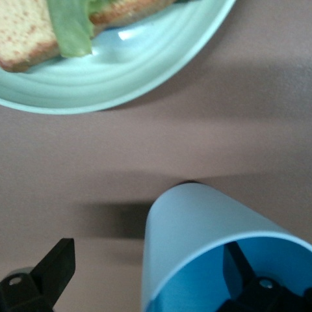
> How far away from the fingertips is the plate seen at [117, 71]? Measure in meters. No need to be exact. Tell me briefly.
0.11 m, roughly.
